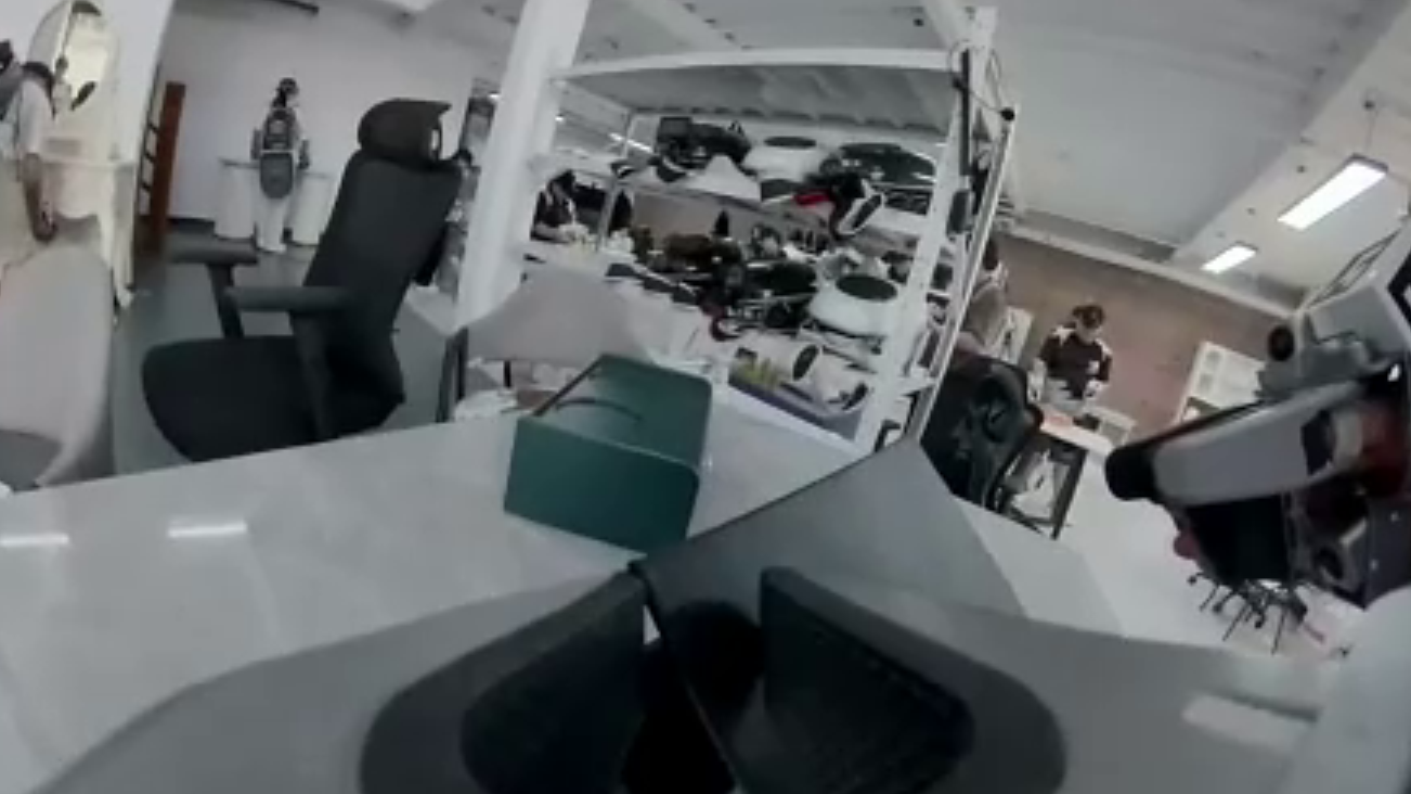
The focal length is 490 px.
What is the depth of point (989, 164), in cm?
152.2
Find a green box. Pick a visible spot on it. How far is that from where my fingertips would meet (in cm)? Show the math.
Where the fingertips would meet: at (739, 559), depth ~ 11.0 cm
Green box: at (606, 463), depth ~ 34.9 cm
Forward = object depth - fingertip depth = 34.9 - 11.0 = 23.9 cm
Right of the fingertips ~ -8.1 cm
Down from the fingertips ~ 4.2 cm
Total distance = sqrt(forward**2 + right**2 + down**2) = sqrt(23.9**2 + (-8.1)**2 + 4.2**2) = 25.6 cm
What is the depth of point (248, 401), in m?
0.823
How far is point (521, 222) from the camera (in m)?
2.417
